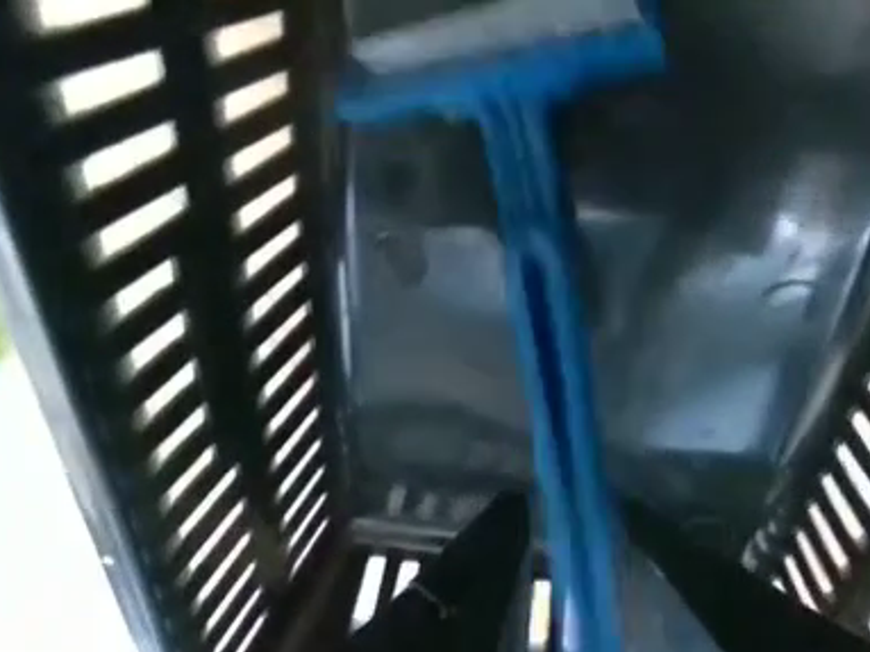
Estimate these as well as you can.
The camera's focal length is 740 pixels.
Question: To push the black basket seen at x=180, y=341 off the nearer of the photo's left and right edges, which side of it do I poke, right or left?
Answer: right

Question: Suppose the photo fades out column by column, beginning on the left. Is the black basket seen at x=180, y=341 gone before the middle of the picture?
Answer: yes

